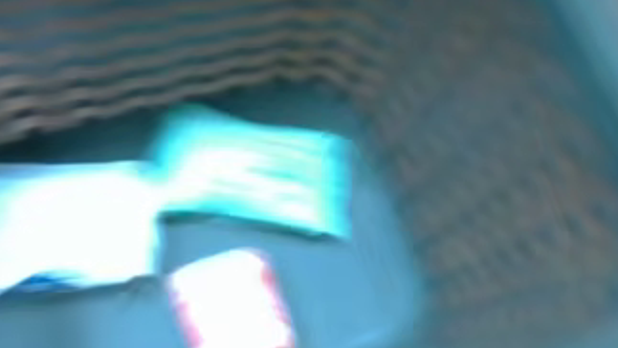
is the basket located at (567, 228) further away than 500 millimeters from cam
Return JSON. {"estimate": false}
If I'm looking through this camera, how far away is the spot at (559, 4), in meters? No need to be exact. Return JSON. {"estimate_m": 0.31}
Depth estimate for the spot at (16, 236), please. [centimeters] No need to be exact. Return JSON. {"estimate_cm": 43}
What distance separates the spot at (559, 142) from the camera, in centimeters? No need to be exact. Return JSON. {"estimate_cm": 32}
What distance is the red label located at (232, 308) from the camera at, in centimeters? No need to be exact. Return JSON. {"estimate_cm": 43}
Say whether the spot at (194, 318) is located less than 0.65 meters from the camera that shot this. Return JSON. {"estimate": true}
